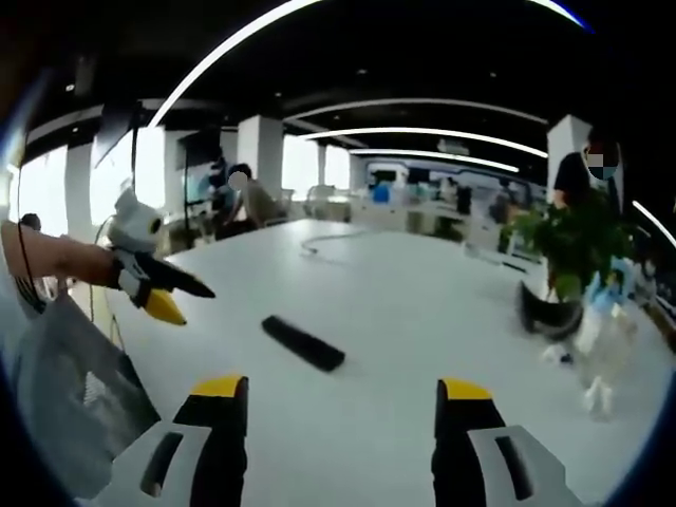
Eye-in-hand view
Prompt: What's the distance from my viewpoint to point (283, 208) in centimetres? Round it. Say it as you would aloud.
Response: two hundred forty centimetres

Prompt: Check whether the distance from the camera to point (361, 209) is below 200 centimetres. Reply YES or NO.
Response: NO

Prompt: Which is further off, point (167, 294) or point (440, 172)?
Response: point (440, 172)

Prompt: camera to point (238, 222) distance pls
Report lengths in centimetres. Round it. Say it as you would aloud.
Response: two hundred twenty-one centimetres

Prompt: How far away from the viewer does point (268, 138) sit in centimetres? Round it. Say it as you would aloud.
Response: three hundred sixteen centimetres

